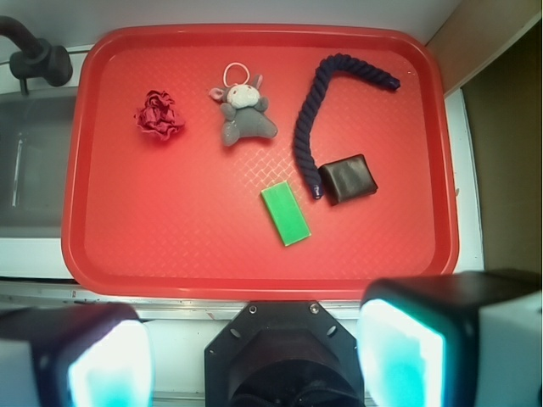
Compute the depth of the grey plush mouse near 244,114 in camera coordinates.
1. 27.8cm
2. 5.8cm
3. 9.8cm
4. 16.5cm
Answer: 1.
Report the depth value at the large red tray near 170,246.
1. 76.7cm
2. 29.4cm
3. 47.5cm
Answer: 2.
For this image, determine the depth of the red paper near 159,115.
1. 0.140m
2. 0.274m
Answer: 2.
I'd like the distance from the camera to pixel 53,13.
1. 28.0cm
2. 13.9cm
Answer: 1.
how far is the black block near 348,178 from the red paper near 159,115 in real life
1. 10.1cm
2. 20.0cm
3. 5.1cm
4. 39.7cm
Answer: 2.
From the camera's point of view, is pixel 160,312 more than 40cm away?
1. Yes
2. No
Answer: 2.
